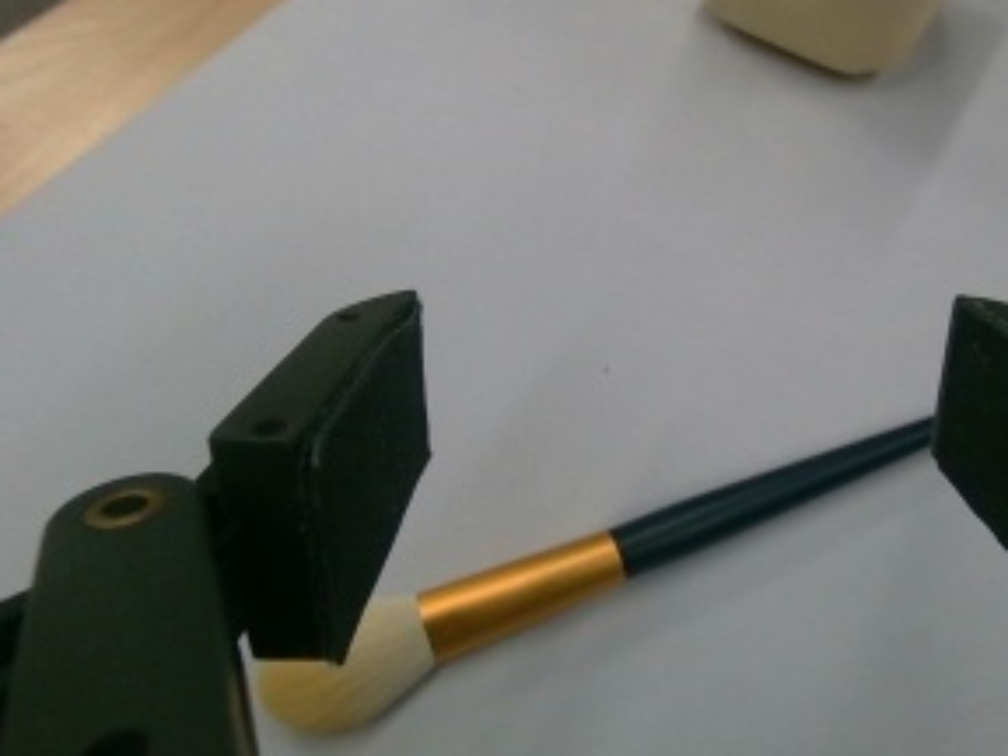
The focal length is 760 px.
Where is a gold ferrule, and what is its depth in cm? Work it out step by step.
Pixel: (488, 607)
Edge pixels: (428, 628), (620, 562)
Apparent size = sqrt((620 - 428)^2 + (628 - 562)^2) = 203 px
Physical size ≈ 4.5 cm
Distance from the camera = focal length * physical size / apparent size = 760 * 4.5 / 203 = 16.8 cm
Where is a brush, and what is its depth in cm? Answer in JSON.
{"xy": [428, 628], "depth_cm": 16.6}
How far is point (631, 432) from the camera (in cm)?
20.6
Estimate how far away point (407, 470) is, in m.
0.10
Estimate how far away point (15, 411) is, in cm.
20.1
